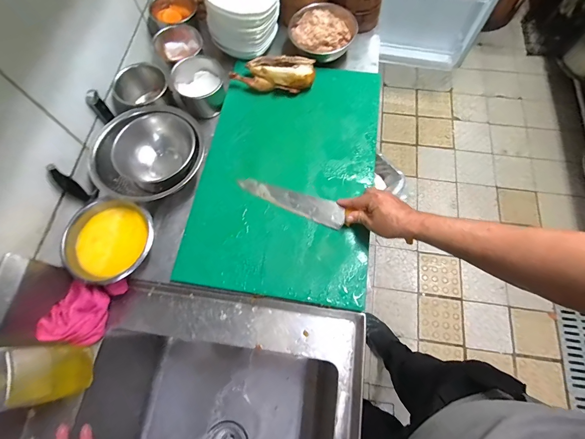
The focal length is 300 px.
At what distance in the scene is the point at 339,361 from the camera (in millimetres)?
579

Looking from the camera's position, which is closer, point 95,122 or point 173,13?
point 95,122

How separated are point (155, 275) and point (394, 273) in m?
1.146

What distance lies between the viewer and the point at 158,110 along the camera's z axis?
660 mm

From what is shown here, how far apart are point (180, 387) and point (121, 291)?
1.297 feet

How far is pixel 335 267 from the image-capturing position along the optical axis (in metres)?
0.605

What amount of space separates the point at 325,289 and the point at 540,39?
2.441 metres

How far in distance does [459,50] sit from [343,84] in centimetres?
105.7

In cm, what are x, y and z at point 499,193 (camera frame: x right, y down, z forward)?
(109.7, -13.7, 161.7)

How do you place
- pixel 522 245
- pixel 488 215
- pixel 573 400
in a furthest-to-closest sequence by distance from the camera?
1. pixel 488 215
2. pixel 573 400
3. pixel 522 245

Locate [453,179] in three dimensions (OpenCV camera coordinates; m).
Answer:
(0.867, -0.218, 1.646)

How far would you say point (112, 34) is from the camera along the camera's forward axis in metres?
0.720

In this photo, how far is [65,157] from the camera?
2.291ft

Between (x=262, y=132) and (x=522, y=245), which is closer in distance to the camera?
(x=522, y=245)

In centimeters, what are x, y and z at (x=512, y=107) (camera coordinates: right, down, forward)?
(131.2, -66.7, 181.6)

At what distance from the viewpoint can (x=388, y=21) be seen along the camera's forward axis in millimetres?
1427

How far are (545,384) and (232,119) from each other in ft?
5.355

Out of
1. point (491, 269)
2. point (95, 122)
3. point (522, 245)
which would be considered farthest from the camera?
point (95, 122)

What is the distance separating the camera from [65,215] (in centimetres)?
62.8

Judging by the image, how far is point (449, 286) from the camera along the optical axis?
1.446 meters

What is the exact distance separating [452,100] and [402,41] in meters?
0.549

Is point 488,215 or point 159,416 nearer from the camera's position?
point 159,416

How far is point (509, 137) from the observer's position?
5.763 ft
